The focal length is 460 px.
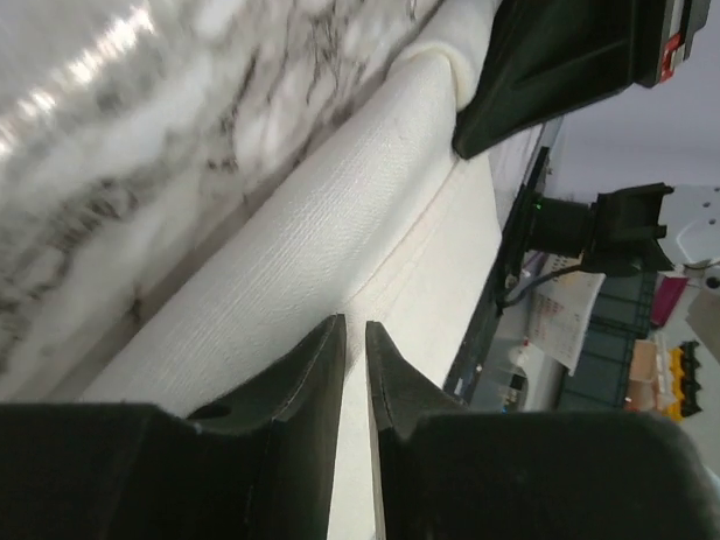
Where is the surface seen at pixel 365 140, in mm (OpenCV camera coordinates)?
(2, -40, 141)

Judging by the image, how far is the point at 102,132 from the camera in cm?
7.2

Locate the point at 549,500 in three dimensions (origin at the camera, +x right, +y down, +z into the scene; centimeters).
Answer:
(1.2, 1.5, 3.0)

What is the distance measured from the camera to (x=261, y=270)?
112 mm

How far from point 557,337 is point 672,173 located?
1.134 ft

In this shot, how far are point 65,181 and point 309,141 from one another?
0.213 ft

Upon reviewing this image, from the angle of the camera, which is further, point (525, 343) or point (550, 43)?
point (525, 343)

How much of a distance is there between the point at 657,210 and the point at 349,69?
16.24 inches

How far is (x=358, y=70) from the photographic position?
0.443ft

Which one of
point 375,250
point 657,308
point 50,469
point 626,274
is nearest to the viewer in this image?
point 50,469

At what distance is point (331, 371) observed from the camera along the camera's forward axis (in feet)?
0.417

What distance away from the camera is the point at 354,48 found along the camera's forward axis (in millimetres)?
130

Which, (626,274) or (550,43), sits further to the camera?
(626,274)

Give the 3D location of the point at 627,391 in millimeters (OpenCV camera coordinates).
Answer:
(1308, 594, 2197)

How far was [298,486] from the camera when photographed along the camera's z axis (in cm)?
8.1

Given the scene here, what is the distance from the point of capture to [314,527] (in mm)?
106

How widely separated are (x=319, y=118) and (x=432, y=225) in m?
0.116

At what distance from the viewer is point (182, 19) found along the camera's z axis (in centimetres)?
7.9

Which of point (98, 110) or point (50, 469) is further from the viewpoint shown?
point (98, 110)

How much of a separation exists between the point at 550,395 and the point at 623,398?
1.098ft

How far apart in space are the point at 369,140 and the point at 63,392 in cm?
10.4

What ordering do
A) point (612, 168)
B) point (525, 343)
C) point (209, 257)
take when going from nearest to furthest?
point (209, 257) → point (612, 168) → point (525, 343)

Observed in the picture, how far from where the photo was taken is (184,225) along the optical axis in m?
0.091
